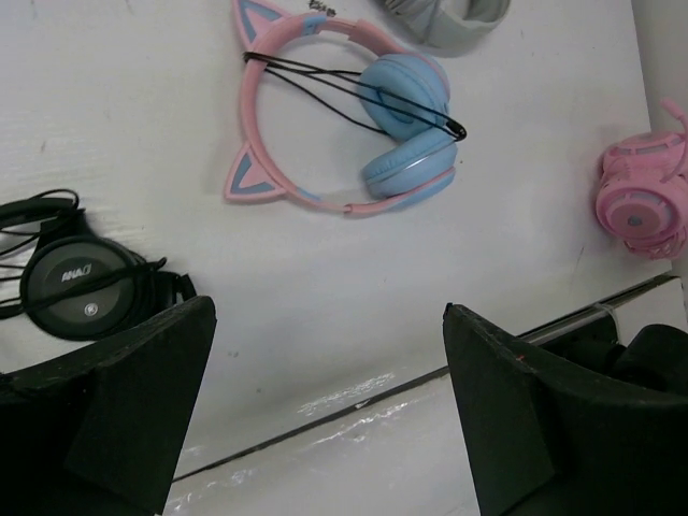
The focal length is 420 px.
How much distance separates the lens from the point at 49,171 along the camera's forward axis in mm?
305

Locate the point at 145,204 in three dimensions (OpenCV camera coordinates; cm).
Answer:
(-15.7, -4.5, 33.3)

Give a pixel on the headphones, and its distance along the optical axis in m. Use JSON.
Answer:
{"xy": [399, 129], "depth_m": 0.412}

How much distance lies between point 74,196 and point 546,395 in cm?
34.2

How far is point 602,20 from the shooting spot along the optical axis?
618 millimetres

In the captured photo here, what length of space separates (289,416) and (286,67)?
32.0 centimetres

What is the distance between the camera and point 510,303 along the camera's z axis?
0.512 metres

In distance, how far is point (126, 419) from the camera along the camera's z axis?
92 millimetres

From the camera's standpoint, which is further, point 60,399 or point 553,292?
point 553,292

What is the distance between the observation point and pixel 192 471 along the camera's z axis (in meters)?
0.343

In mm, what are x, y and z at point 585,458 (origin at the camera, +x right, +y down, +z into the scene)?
(37, 30, 63)

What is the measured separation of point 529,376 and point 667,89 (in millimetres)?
789

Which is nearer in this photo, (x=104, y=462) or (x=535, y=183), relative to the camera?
(x=104, y=462)

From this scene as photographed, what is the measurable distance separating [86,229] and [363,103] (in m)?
0.278

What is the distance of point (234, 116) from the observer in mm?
368

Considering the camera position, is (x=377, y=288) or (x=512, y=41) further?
(x=512, y=41)

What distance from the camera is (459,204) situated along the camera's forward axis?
480 mm

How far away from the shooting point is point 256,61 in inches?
13.68
